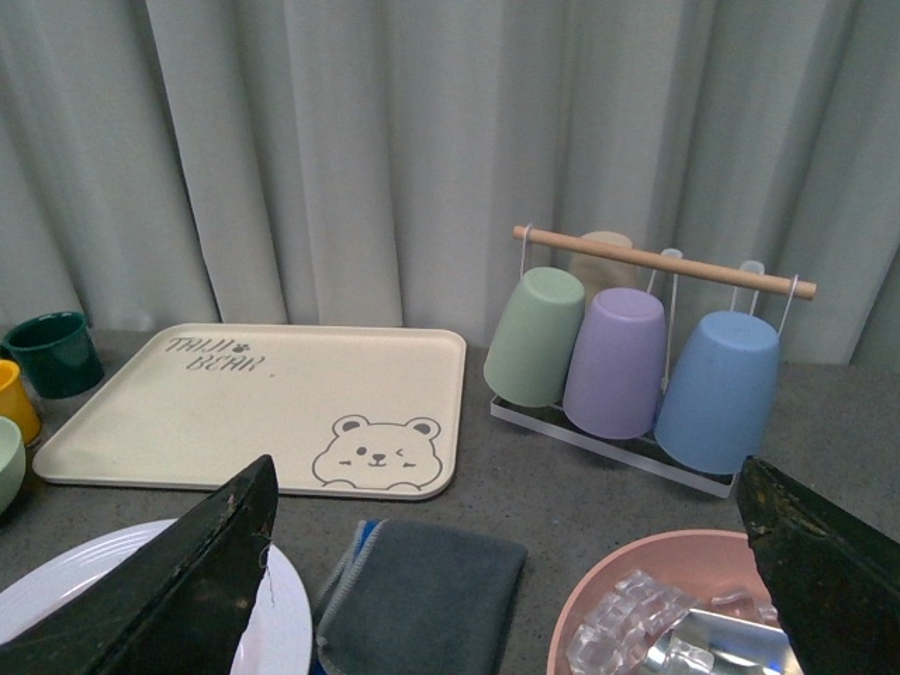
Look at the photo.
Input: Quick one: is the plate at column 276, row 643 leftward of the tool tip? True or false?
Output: True.
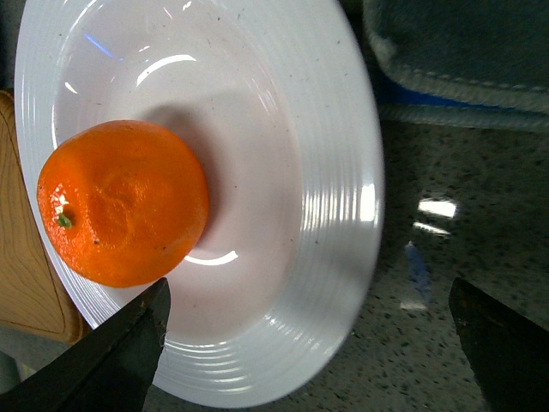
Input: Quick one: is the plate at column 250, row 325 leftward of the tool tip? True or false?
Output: True.
